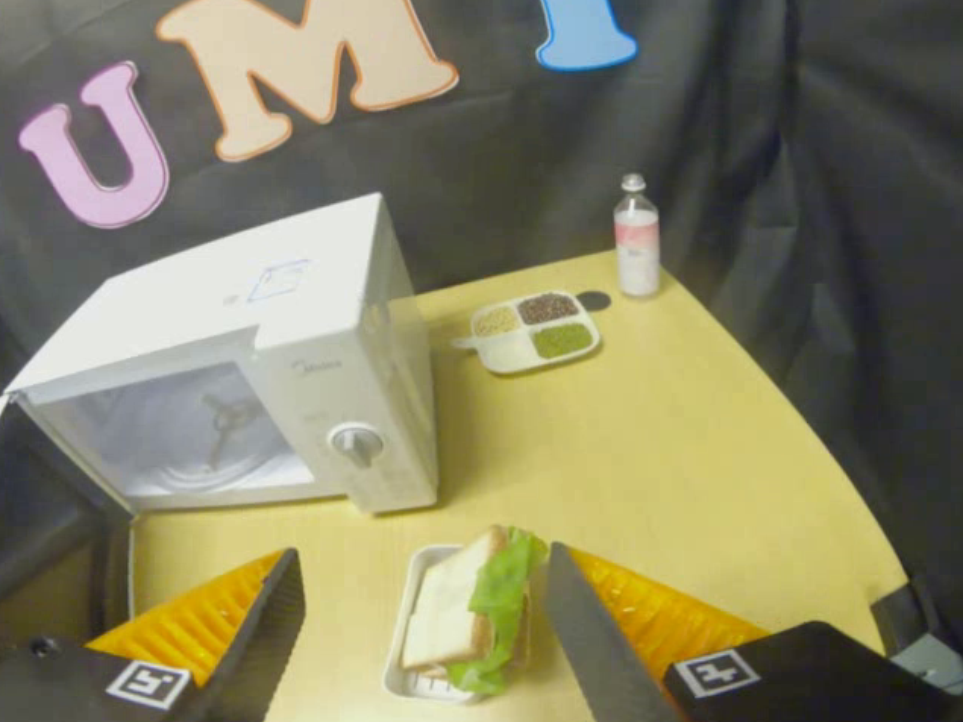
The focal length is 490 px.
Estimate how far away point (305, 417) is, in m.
0.37
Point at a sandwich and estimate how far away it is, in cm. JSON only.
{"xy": [470, 595], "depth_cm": 25.7}
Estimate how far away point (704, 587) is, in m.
0.30
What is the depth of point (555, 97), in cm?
59.8
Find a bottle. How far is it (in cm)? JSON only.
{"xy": [637, 238], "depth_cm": 58.1}
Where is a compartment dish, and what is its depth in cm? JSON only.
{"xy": [531, 329], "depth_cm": 64.4}
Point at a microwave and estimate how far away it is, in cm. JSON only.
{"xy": [266, 360], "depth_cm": 34.3}
